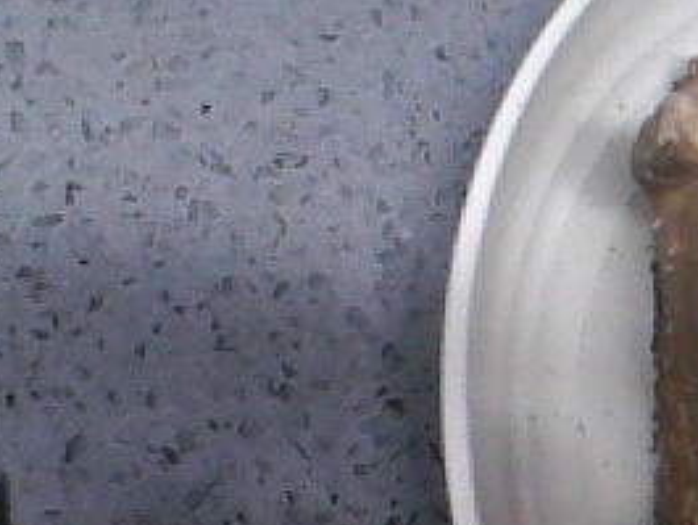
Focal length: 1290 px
Operator: If I drew a straight line from point <254, 273> to point <19, 127>, how long would it be, in centimeters? No need to be exact.
Robot: 4
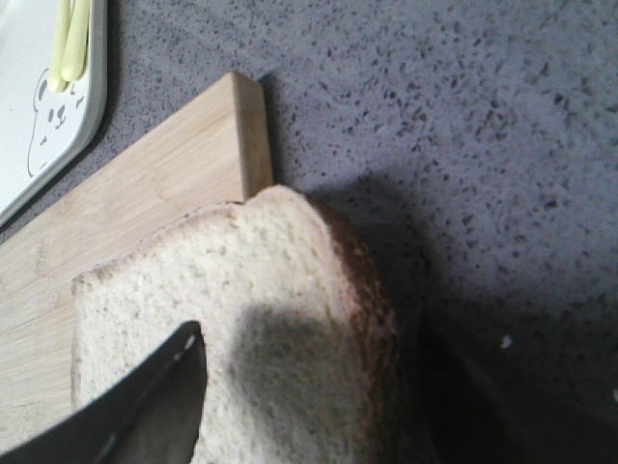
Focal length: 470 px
Operator: If I drew a straight line from point <90, 429> to point <212, 38>, how long would it be, in centimeters? No need to be exact.
Robot: 20
